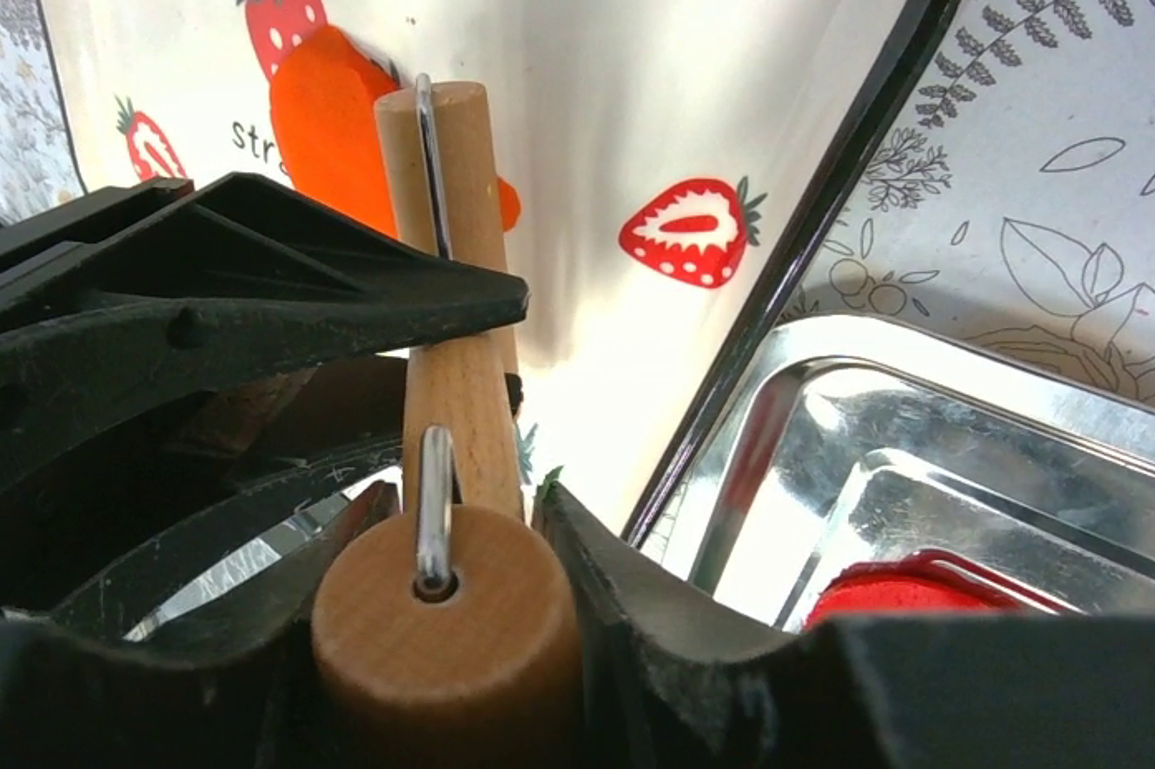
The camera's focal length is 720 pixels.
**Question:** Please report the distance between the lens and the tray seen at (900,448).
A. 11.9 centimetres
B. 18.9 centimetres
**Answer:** B

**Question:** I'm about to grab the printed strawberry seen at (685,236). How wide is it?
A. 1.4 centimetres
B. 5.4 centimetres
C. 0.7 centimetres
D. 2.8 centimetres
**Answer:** D

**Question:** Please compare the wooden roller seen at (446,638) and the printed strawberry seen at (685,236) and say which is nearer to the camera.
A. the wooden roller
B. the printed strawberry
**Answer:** A

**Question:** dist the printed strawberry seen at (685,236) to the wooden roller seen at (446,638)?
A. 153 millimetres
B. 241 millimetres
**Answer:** A

